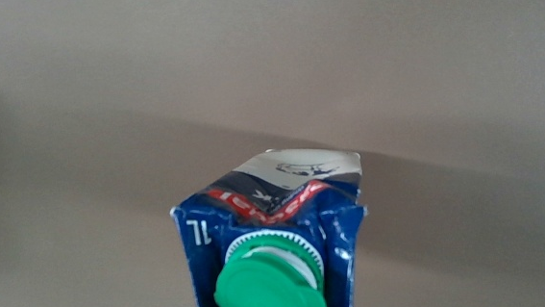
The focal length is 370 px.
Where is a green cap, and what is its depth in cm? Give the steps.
Position in the image: (269, 295)
Endpoints: (215, 299), (322, 287)
Apparent span = √((322 - 215)² + (299 - 287)²) = 108 px
Physical span ≈ 3.1 cm
Distance from the camera = focal length × physical span / apparent span = 370 × 3.1 / 108 = 10.6 cm
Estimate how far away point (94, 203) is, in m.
0.372
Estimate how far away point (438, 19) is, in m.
0.281
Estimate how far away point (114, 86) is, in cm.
33.3
